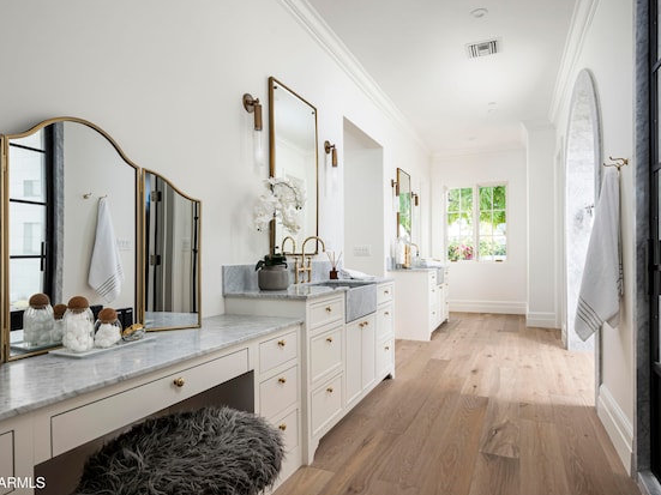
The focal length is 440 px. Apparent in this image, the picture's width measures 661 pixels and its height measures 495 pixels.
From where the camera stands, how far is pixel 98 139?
5.49 feet

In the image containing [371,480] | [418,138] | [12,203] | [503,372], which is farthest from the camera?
[418,138]

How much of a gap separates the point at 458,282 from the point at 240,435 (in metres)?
6.76

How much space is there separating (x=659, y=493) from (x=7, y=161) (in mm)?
2649

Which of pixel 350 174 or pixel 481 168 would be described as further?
pixel 481 168

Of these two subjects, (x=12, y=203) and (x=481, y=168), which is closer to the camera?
(x=12, y=203)

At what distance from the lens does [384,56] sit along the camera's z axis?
3.86m

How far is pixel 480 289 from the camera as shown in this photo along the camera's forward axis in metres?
7.41

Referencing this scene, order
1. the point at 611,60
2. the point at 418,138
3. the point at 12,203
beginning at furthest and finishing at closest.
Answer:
the point at 418,138 → the point at 611,60 → the point at 12,203

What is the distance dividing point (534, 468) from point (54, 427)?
6.74 feet

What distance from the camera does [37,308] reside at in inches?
55.3

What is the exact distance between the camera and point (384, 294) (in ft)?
11.4

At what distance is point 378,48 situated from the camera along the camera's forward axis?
12.2 feet

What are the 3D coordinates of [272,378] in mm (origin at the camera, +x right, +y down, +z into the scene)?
(-252, 575, 1944)

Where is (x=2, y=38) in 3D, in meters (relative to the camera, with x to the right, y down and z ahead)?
(-1.00, -0.64, 1.38)

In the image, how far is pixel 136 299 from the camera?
180 cm

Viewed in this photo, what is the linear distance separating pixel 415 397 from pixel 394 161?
307cm

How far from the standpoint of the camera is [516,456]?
223 cm

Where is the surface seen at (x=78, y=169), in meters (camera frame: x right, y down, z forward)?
(-0.88, -0.27, 1.58)

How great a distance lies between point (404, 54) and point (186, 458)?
3.62m

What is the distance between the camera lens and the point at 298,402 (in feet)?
7.05

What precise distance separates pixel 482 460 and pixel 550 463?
0.32m

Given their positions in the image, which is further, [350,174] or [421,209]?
[421,209]
